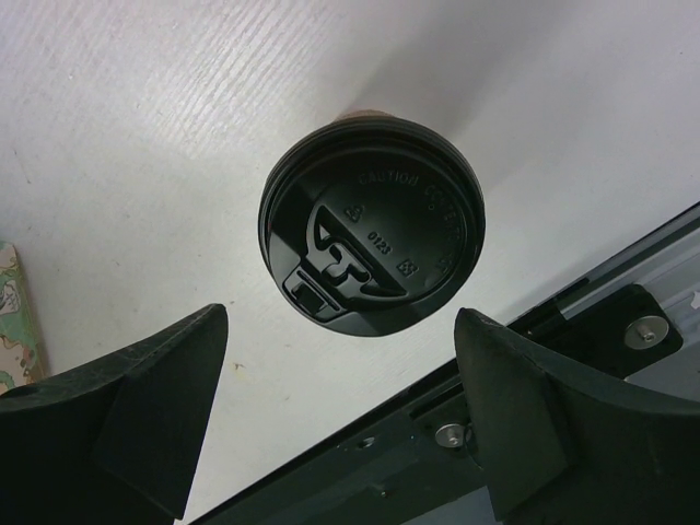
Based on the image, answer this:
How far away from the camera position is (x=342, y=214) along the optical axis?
0.510 feet

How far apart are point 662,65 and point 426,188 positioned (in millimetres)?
166

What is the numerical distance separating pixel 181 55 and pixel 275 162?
0.237ft

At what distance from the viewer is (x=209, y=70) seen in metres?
0.23

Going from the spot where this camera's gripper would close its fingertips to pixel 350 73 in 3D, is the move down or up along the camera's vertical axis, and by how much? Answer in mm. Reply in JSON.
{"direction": "up", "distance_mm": 116}

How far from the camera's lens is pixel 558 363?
0.303ft

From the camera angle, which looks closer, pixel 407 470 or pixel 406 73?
pixel 406 73

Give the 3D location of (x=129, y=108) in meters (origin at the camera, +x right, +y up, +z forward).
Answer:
(-0.121, 0.084, 0.236)

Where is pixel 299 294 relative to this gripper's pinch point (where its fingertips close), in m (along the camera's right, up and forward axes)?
(-0.016, 0.005, 0.022)

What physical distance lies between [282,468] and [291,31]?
1.215ft

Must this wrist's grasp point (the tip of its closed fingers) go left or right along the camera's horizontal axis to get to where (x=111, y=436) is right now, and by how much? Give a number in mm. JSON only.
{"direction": "left", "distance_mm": 39}

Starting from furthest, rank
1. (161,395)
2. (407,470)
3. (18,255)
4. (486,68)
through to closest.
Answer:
(407,470), (18,255), (486,68), (161,395)

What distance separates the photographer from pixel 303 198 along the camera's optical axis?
0.15 metres

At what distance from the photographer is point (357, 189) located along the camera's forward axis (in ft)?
0.49

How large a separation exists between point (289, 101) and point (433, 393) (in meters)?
0.24

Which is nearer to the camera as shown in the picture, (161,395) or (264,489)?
(161,395)

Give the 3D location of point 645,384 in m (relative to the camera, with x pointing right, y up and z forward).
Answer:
(0.214, -0.088, 0.305)

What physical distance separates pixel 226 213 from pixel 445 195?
16.0 centimetres

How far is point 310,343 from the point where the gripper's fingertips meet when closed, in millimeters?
178

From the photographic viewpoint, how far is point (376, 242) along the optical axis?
161mm

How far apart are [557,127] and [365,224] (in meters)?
0.14

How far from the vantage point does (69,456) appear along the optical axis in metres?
0.06

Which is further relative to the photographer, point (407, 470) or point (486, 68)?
point (407, 470)

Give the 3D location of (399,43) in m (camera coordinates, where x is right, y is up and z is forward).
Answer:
(0.026, 0.110, 0.215)

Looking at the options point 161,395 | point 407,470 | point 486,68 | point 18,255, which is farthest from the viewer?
point 407,470

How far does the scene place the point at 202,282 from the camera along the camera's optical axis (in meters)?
0.29

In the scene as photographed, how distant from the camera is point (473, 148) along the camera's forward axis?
24.1 cm
